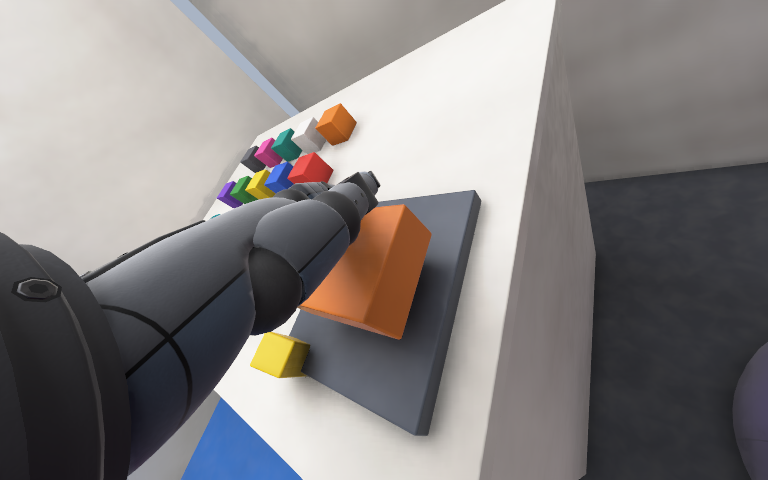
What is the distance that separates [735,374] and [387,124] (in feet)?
3.051

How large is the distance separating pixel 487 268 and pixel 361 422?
6.11 inches

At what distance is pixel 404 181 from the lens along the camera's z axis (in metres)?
0.335

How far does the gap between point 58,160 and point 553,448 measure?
1.116 meters

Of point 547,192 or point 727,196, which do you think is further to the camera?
point 727,196

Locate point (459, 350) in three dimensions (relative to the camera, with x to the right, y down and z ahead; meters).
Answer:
(0.054, 0.079, 0.199)

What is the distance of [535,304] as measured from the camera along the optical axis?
0.977ft

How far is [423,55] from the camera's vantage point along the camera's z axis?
477mm

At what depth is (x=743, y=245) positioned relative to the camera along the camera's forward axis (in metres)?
0.706

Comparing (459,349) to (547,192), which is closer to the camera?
(459,349)

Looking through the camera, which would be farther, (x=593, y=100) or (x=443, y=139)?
(x=593, y=100)

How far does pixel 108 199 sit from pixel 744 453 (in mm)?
1485

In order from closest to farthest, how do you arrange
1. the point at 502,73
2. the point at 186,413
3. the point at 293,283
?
the point at 186,413
the point at 293,283
the point at 502,73

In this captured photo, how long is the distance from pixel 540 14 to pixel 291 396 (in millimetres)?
518

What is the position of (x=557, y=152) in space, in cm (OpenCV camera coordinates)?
(24.7, -12.5, 39.5)

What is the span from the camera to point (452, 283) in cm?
20.9

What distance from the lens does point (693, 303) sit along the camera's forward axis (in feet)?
2.323

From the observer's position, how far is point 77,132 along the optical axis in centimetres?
66.3

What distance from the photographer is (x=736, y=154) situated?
764 mm

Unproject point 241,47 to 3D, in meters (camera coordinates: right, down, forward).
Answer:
(-0.503, -0.679, 0.978)

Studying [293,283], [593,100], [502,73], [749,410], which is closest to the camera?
[293,283]

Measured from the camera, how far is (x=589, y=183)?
1.012 meters
